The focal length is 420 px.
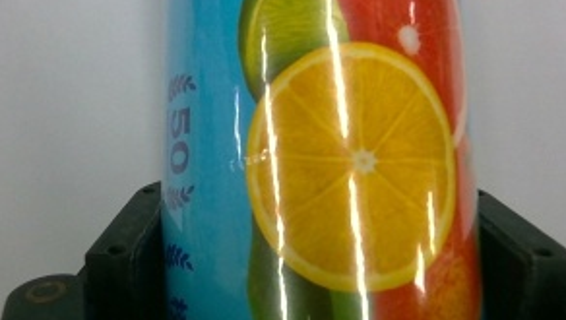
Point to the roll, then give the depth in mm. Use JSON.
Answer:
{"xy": [326, 189], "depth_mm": 62}

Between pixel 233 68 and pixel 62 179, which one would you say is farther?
pixel 62 179

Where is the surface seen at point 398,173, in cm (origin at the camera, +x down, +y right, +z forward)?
(0.2, 1.7, 6.4)

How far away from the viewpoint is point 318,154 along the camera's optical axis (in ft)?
0.207

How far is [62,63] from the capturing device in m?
0.109

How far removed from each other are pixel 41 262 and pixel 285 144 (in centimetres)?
7.5

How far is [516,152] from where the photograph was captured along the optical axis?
12.3 centimetres

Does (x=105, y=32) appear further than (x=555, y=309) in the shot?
Yes

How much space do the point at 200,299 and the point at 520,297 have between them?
0.051m

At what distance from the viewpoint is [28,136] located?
4.10 inches

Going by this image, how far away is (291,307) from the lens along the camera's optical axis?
0.061m

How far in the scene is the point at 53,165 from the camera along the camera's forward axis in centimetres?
10.4

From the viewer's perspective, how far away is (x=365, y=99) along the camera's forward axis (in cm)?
6.4

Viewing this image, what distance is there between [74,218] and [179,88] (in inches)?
2.08

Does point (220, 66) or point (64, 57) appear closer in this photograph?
point (220, 66)

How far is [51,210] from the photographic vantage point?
4.01 inches

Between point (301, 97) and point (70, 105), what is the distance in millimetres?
72

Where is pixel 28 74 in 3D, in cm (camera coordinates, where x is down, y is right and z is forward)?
(-2.2, -6.5, 10.7)
